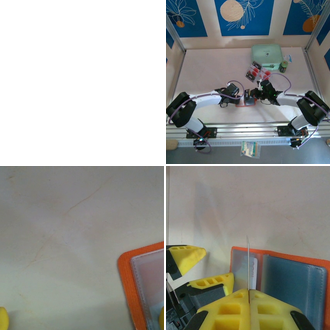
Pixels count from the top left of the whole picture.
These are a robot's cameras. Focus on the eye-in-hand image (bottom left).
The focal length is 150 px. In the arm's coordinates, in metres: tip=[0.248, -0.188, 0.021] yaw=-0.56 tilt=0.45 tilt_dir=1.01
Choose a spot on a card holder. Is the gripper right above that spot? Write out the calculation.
Card holder: at (157, 277)
Where the gripper would land: (83, 310)
Error right in the picture ~ 0.049 m
Error up in the picture ~ 0.021 m
Picture right, in the arm's axes = (cos(yaw), sin(yaw)) = (cos(-0.56), sin(-0.56)) = (0.847, -0.531)
Picture up, in the arm's axes = (-sin(yaw), cos(yaw)) = (0.531, 0.847)
Move = error right * picture right + error up * picture up = 0.049 * (0.847, -0.531) + 0.021 * (0.531, 0.847) = (0.053, -0.008) m
Target = tip + move = (0.248, -0.188) + (0.053, -0.008) = (0.301, -0.196) m
Length of the move = sqrt(0.053**2 + (-0.008)**2) = 0.054 m
Lined up (within 0.02 m)? 0.054 >= 0.02, so no
